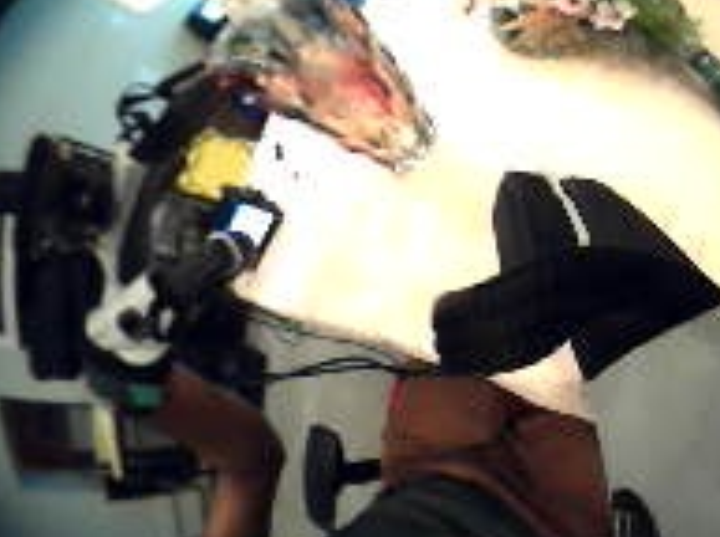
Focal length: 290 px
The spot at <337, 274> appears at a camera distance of 37.4 cm.
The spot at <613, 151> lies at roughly 20.1 cm from the camera.
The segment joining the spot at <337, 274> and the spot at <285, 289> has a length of 10.3 cm.
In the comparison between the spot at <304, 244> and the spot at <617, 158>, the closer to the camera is the spot at <617, 158>.
